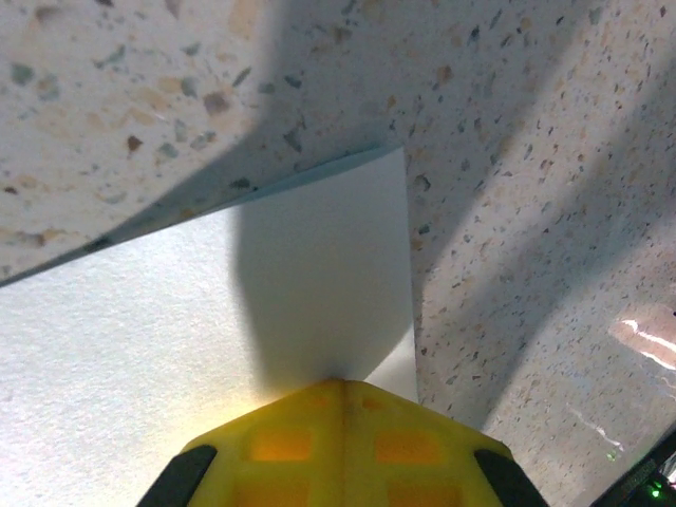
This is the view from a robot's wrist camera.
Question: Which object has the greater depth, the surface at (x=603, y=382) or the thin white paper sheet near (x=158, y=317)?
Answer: surface at (x=603, y=382)

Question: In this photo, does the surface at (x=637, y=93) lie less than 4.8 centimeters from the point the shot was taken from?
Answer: No

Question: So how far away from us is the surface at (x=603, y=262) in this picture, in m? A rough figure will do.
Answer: 0.14

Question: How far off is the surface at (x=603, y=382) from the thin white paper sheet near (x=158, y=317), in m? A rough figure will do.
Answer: 0.21

